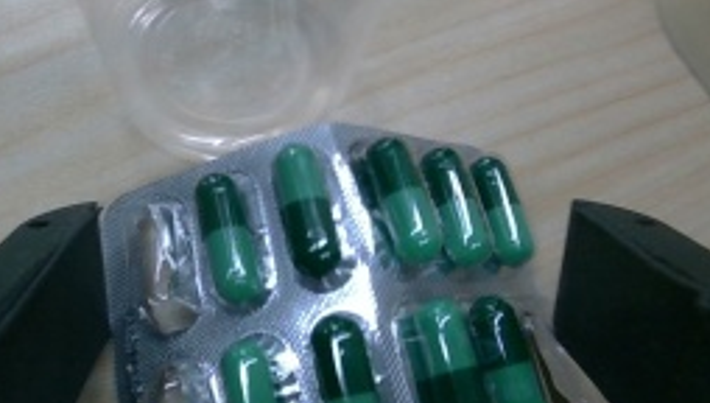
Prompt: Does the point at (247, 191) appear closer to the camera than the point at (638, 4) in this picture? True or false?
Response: true

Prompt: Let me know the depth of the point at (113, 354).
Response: 87mm

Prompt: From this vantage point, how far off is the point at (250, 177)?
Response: 93mm

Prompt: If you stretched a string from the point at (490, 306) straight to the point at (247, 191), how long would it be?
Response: 40mm

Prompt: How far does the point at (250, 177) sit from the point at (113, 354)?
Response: 34mm

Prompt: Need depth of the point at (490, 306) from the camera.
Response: 92mm

